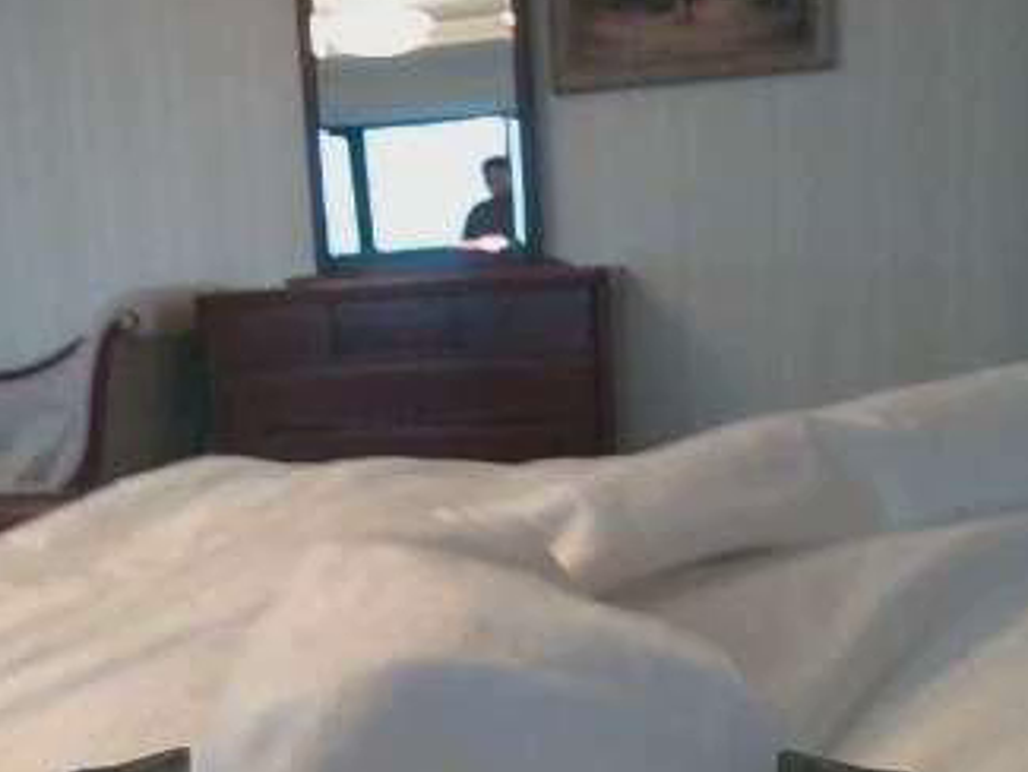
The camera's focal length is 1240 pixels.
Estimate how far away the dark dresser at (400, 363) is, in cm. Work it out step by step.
Physical span ≈ 111.8 cm
Edge pixels: (210, 363), (608, 363)
Span in the image = 608 - 210 = 398 px
Distance = focal length · physical span / span in the image = 1240 · 111.8 / 398 = 348.3 cm
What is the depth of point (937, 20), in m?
3.381
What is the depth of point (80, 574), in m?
1.379
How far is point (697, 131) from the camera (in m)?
3.576
